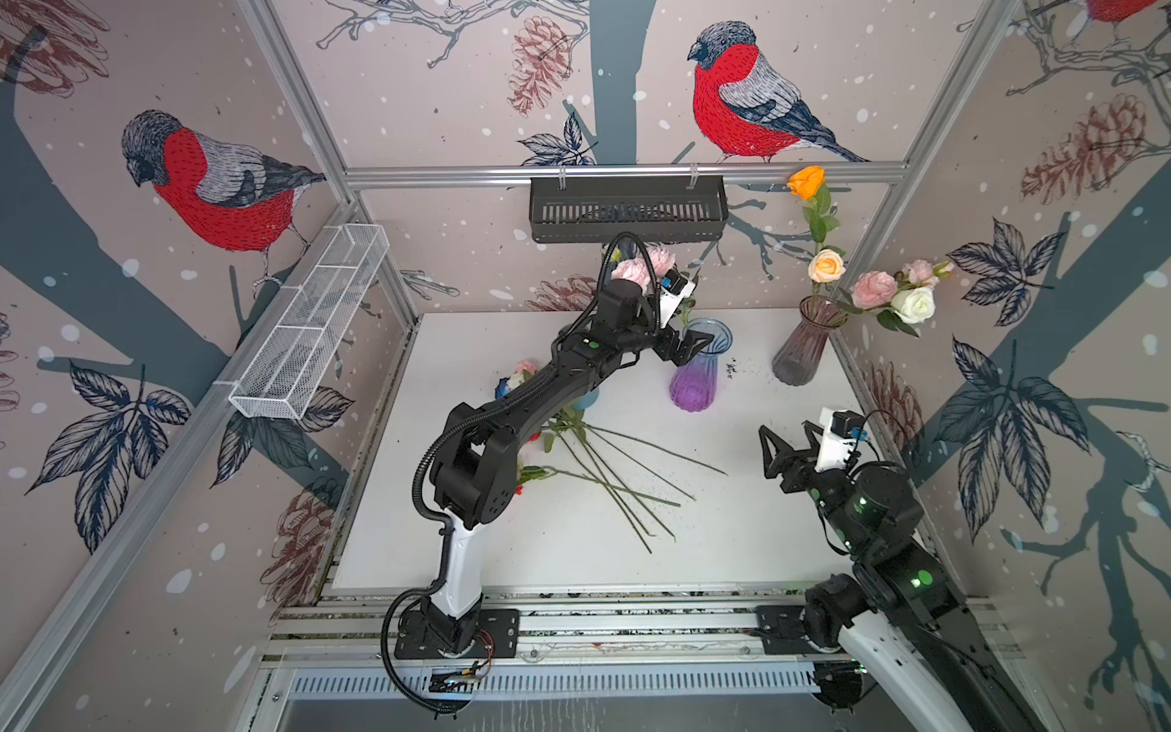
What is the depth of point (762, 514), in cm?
85.4
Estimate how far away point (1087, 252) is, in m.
0.601
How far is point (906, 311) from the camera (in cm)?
67.2
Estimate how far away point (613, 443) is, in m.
0.986
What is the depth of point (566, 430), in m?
0.992
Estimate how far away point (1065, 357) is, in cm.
63.1
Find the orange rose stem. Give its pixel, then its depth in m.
(807, 182), 0.905 m
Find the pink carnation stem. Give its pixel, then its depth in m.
(875, 289), 0.829 m
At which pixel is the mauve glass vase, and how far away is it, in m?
(795, 362), 1.062 m
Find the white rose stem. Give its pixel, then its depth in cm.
(910, 307), 66.8 cm
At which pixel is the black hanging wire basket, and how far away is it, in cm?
(591, 213), 109.7 cm
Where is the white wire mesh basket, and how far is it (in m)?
(341, 263), 0.919 m
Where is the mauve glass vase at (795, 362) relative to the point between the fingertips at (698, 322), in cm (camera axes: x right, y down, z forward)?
28.5, 8.1, 23.0
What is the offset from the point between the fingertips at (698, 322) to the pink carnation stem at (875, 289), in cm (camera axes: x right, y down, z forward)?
33.1, -6.1, -0.3
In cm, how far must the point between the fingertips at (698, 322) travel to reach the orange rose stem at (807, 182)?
38.4
